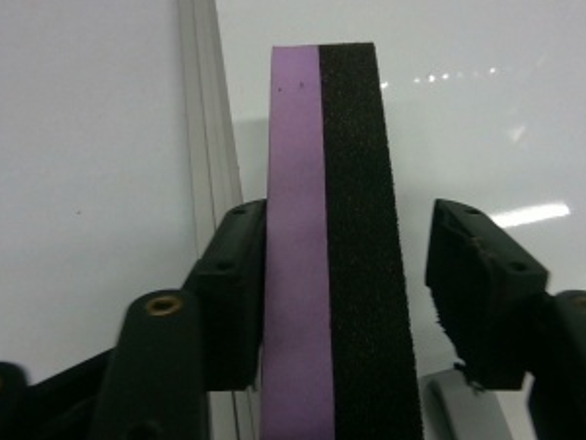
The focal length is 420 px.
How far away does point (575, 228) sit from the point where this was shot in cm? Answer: 13.9 centimetres
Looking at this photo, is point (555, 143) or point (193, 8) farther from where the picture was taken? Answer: point (193, 8)
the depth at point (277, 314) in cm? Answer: 8.4 centimetres
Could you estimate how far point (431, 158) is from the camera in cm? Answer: 15.5 centimetres
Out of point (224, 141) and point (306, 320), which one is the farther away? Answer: point (224, 141)
